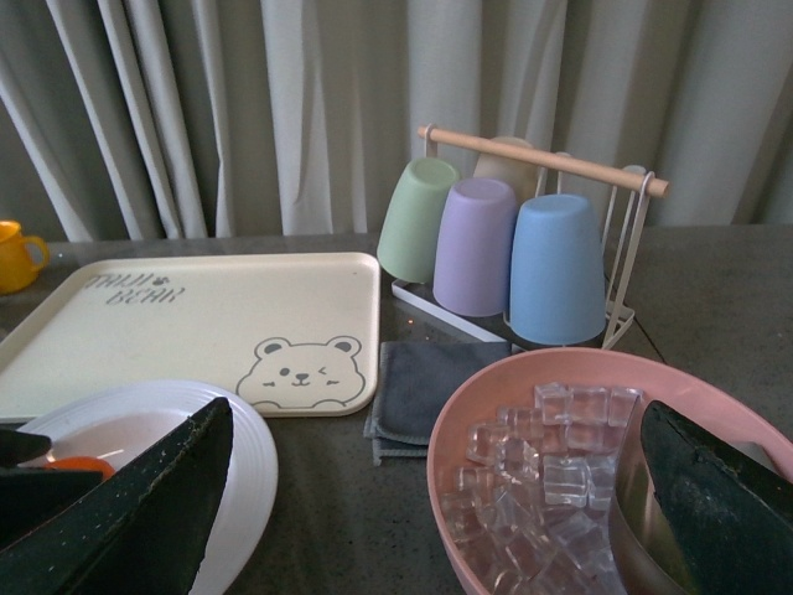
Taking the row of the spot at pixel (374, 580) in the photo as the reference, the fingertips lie above it.
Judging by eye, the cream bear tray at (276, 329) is 0.508 meters from the camera.
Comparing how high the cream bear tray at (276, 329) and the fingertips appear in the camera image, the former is higher.
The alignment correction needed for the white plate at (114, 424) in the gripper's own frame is 0.223 meters left and 0.196 meters down.
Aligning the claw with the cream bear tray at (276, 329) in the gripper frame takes 0.132 meters left and 0.208 meters down.
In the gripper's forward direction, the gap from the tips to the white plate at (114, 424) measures 0.199 meters.
